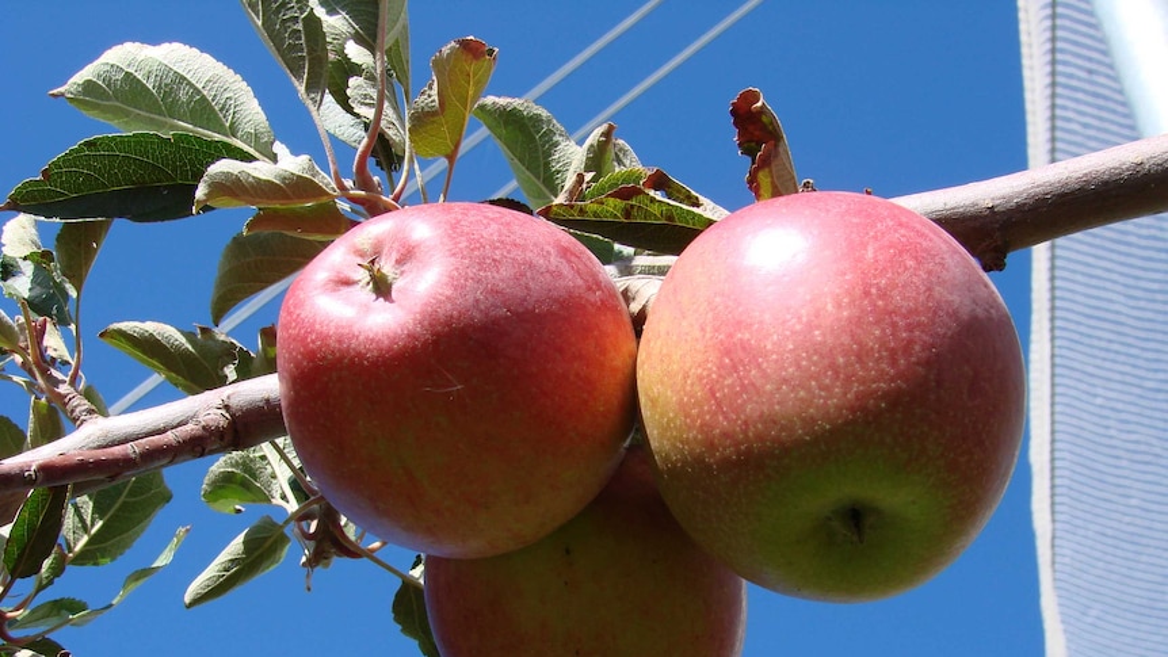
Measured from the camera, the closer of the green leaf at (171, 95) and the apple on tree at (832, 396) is the apple on tree.
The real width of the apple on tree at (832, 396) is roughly 78 mm.
